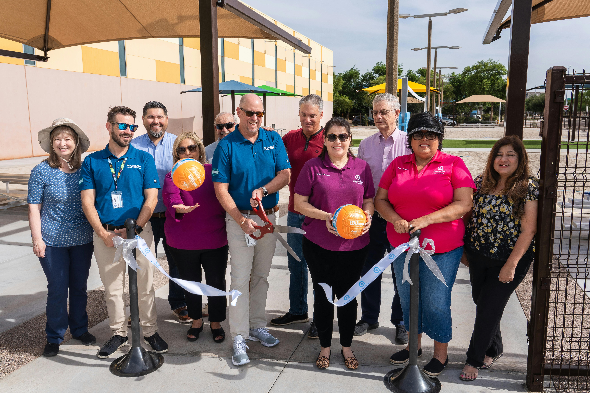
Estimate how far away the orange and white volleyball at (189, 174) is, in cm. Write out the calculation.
Endpoints: (170, 173), (205, 173)
Physical span ≈ 25.8 cm
Span in pixels = 205 − 170 = 35 px
Focal length ≈ 420 px
Distance from the camera = focal length × physical span ÷ span in pixels = 420 × 25.8 ÷ 35 = 309.6 cm
